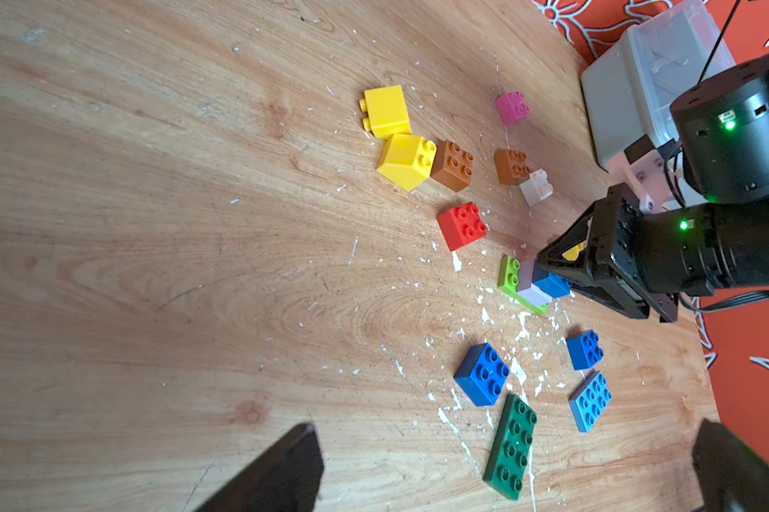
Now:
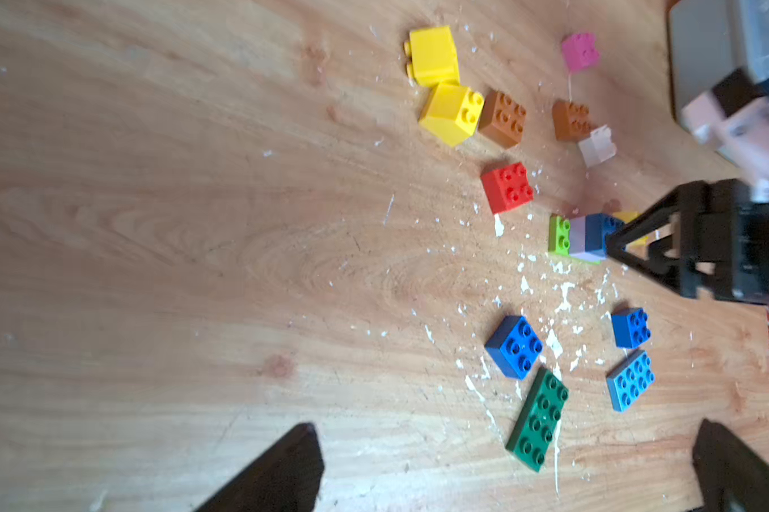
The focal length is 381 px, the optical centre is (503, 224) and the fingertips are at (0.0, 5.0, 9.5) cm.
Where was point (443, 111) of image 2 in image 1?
[399, 158]
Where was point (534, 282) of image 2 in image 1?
[494, 313]
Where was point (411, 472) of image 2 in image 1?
out of view
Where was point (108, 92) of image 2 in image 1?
[72, 146]
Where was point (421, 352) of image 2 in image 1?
[394, 387]
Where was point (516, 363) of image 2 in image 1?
[487, 389]
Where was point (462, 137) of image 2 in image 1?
[418, 181]
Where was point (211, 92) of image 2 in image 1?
[177, 145]
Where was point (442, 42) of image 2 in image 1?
[394, 98]
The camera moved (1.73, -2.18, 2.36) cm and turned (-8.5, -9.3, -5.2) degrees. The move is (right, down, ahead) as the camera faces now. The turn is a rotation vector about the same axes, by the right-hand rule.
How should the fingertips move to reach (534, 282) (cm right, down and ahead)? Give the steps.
Same point in image 1: (494, 313)
Lens distortion: small, but non-square pixels can throw off triangulation
Estimated depth: about 33.0 cm
Right of the camera: about 2.7 cm
Down from the camera: about 4.7 cm
Offset = (right, down, depth) - fingertips = (2.7, 4.7, 33.0) - (0.0, 5.0, 9.5) = (2.7, -0.3, 23.5) cm
Is that point where the fingertips would close? no
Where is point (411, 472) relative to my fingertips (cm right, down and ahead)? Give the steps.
Same point in image 1: out of view, so can't triangulate
Estimated depth: about 23.9 cm
Right of the camera: about -5.8 cm
Down from the camera: about 14.6 cm
Offset = (right, down, depth) - fingertips = (-5.8, 14.6, 23.9) - (0.0, 5.0, 9.5) = (-5.8, 9.6, 14.4) cm
Is that point where the fingertips would close? no
